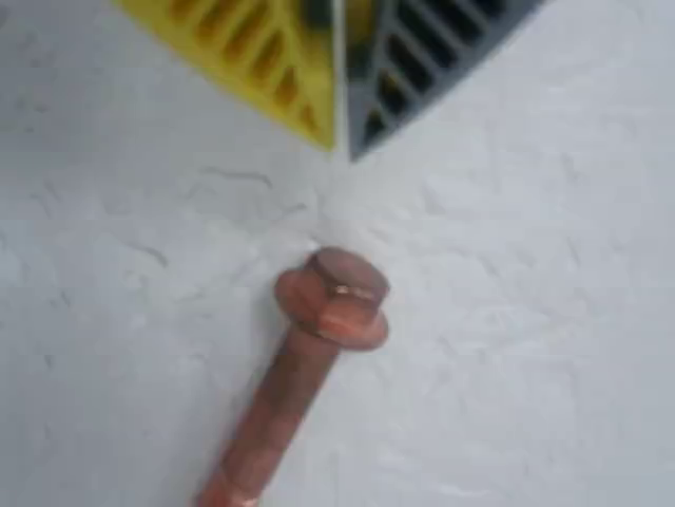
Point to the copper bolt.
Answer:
(295, 371)

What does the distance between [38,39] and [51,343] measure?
96 mm

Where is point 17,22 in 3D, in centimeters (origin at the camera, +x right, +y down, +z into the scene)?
(-9.4, -6.8, 14.6)

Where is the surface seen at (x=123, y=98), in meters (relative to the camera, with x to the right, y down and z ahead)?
(-0.062, -0.046, 0.148)

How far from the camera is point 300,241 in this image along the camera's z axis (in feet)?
0.502

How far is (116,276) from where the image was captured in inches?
6.12

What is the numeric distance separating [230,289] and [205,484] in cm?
6.3

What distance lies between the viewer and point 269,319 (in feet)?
0.513

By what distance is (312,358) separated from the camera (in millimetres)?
142

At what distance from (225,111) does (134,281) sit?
6.2 cm

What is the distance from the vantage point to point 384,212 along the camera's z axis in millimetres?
151

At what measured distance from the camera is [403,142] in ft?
0.482

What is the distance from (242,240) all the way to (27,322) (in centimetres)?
7.6

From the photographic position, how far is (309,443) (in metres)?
0.157

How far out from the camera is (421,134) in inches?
5.78
